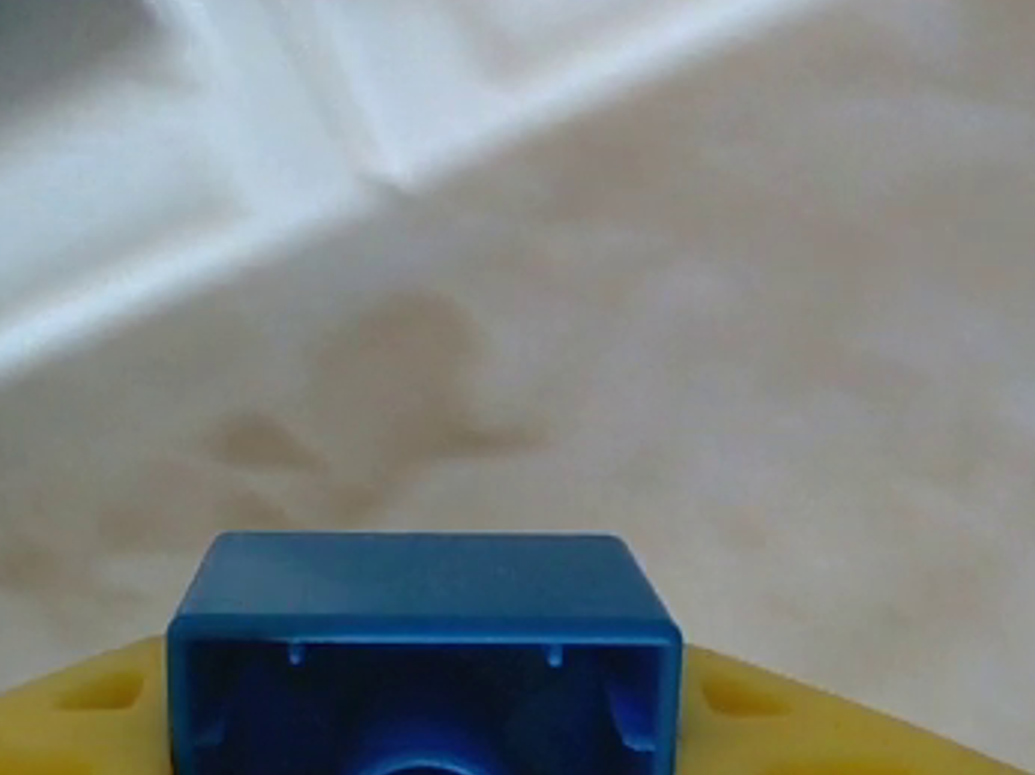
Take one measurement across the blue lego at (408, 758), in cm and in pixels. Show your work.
Actual size ≈ 3.0 cm
Opposite edges: (174, 758), (671, 758)
Size in pixels = 671 - 174 = 497 px
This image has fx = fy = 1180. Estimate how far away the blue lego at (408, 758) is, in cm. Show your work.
Depth = focal length · actual size / size in pixels = 1180 · 3.0 / 497 = 7.1 cm
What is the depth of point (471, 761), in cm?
6.8
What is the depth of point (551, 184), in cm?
16.3
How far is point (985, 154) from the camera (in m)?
0.16
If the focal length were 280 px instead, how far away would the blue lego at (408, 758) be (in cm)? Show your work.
Depth = focal length · actual size / size in pixels = 280 · 3.0 / 497 = 1.7 cm
